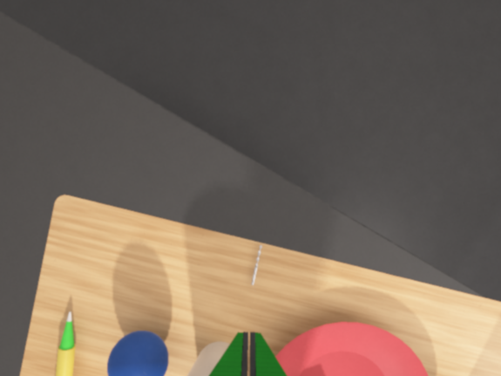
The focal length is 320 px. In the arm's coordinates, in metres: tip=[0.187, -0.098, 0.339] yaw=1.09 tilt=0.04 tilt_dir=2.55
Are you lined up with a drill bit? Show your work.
Drill bit: at (256, 266)
Spot straight below the gripper: (249, 232)
Offset right in the image ≈ 0.009 m
Offset up in the image ≈ -0.041 m
Image right, in the arm's axes = (cos(yaw), sin(yaw)) = (cos(1.09), sin(1.09)) = (0.462, 0.887)
Image up, in the arm's axes = (-sin(yaw), cos(yaw)) = (-0.887, 0.462)
Move = offset right · image right + offset up · image up = 0.009 · (0.462, 0.887) + (-0.041) · (-0.887, 0.462) = (0.041, -0.011) m
Target = tip + move = (0.187, -0.098) + (0.041, -0.011) = (0.228, -0.109) m
Length of the move = √(0.041² + (-0.011)²) = 0.042 m
Lined up (within 0.02 m)? 0.042 ≥ 0.02, so no
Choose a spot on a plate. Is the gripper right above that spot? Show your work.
Plate: at (358, 369)
Spot straight below the gripper: (249, 232)
Offset right in the image ≈ 0.137 m
Offset up in the image ≈ -0.166 m
Image right, in the arm's axes = (cos(yaw), sin(yaw)) = (cos(1.09), sin(1.09)) = (0.462, 0.887)
Image up, in the arm's axes = (-sin(yaw), cos(yaw)) = (-0.887, 0.462)
Move = offset right · image right + offset up · image up = 0.137 · (0.462, 0.887) + (-0.166) · (-0.887, 0.462) = (0.211, 0.045) m
Target = tip + move = (0.187, -0.098) + (0.211, 0.045) = (0.398, -0.053) m
Length of the move = √(0.211² + 0.045²) = 0.216 m
Lined up (within 0.02 m)? 0.216 ≥ 0.02, so no
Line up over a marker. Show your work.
Marker: at (64, 369)
Spot straight below the gripper: (249, 232)
Offset right in the image ≈ -0.219 m
Offset up in the image ≈ -0.167 m
Image right, in the arm's axes = (cos(yaw), sin(yaw)) = (cos(1.09), sin(1.09)) = (0.462, 0.887)
Image up, in the arm's axes = (-sin(yaw), cos(yaw)) = (-0.887, 0.462)
Move = offset right · image right + offset up · image up = -0.219 · (0.462, 0.887) + (-0.167) · (-0.887, 0.462) = (0.047, -0.271) m
Target = tip + move = (0.187, -0.098) + (0.047, -0.271) = (0.234, -0.369) m
Length of the move = √(0.047² + (-0.271)²) = 0.275 m
Lined up before the move (within 0.02 m)? 0.275 ≥ 0.02, so no
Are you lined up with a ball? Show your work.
Ball: at (138, 363)
Spot straight below the gripper: (249, 232)
Offset right in the image ≈ -0.114 m
Offset up in the image ≈ -0.131 m
Image right, in the arm's axes = (cos(yaw), sin(yaw)) = (cos(1.09), sin(1.09)) = (0.462, 0.887)
Image up, in the arm's axes = (-sin(yaw), cos(yaw)) = (-0.887, 0.462)
Move = offset right · image right + offset up · image up = -0.114 · (0.462, 0.887) + (-0.131) · (-0.887, 0.462) = (0.064, -0.162) m
Target = tip + move = (0.187, -0.098) + (0.064, -0.162) = (0.251, -0.260) m
Length of the move = √(0.064² + (-0.162)²) = 0.174 m
Lined up (within 0.02 m)? 0.174 ≥ 0.02, so no
